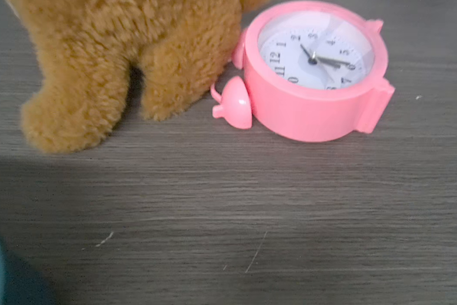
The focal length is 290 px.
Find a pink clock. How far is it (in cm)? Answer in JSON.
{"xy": [311, 54], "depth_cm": 21.6}
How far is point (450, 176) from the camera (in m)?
0.221
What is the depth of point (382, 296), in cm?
17.4
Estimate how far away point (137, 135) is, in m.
0.213
